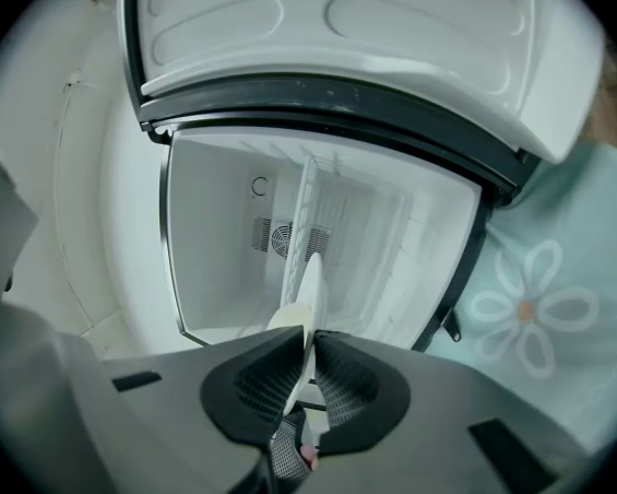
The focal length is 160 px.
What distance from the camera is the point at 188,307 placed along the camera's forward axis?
10.71 inches

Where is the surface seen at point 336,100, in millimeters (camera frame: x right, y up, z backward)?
(20, 103, -93)

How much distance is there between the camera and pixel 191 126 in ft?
0.52

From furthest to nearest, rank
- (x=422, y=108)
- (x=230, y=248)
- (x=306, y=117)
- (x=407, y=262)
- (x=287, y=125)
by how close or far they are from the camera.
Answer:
(x=230, y=248), (x=407, y=262), (x=287, y=125), (x=306, y=117), (x=422, y=108)

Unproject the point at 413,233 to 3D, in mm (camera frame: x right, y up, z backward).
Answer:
(185, 24, -264)

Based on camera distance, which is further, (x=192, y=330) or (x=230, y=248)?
(x=230, y=248)

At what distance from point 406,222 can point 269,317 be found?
36.5 cm

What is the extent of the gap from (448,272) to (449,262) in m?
0.01

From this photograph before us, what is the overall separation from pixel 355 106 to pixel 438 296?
228 millimetres

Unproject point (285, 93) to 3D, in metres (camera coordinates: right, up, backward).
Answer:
(-0.017, 0.112, -0.094)

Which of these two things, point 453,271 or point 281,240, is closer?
point 453,271

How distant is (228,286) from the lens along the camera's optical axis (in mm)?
398

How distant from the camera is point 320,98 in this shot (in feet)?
0.31

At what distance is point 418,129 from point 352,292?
1.225 ft

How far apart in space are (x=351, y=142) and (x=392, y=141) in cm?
4.0

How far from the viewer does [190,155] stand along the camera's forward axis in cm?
19.9

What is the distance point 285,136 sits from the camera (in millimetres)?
153

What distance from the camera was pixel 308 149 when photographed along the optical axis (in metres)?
0.18

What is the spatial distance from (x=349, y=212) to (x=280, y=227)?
0.17m

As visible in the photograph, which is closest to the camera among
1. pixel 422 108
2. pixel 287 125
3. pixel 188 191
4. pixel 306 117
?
pixel 422 108

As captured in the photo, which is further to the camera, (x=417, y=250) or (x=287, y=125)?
(x=417, y=250)

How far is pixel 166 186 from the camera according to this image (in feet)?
0.62

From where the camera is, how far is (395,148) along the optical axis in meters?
0.14
